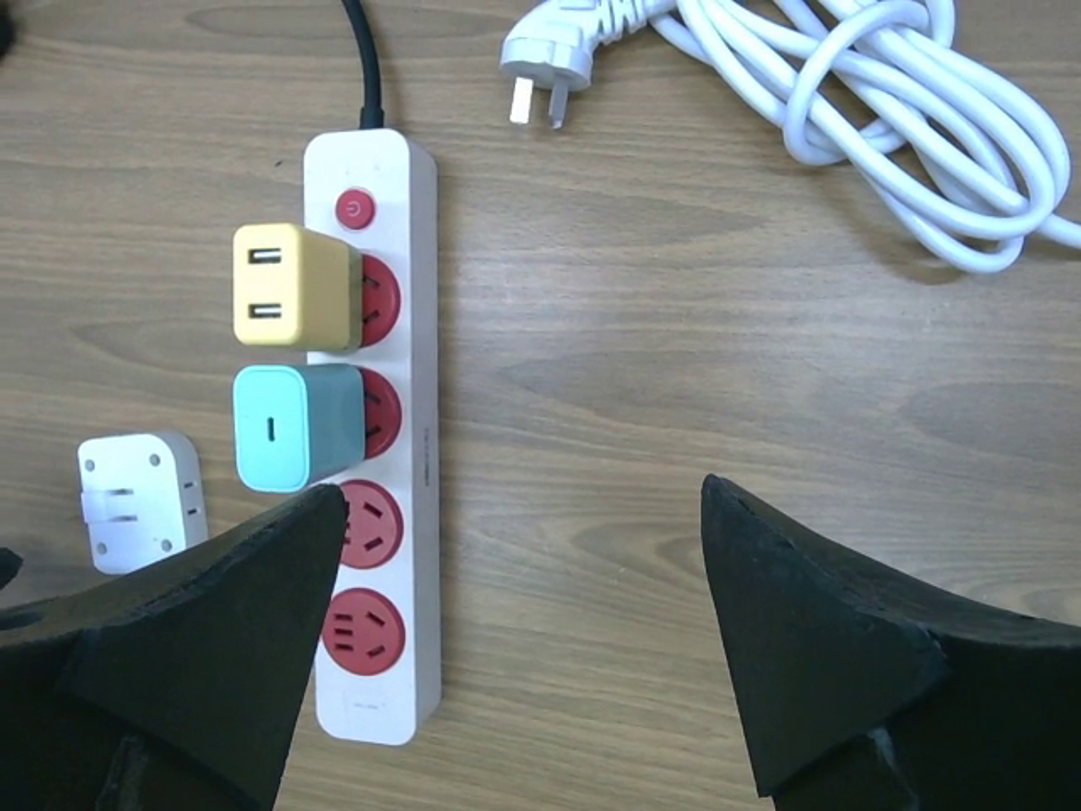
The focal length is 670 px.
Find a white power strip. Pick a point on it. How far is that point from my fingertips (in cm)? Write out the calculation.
Where the fingertips would meet: at (520, 497), depth ≈ 14.9 cm
White power strip: at (369, 181), depth ≈ 25.8 cm
Ahead = object depth − fingertip depth = 25.8 − 14.9 = 10.9 cm
Right of the fingertips ≈ -6.3 cm
Down from the fingertips ≈ -10.8 cm
Distance = √(ahead² + right² + down²) = √(10.9² + (-6.3)² + (-10.8)²) = 16.6 cm
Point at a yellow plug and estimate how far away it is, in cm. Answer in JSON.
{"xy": [298, 277], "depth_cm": 21.6}
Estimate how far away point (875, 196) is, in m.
0.250
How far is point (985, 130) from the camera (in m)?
0.222
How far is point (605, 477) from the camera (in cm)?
27.8
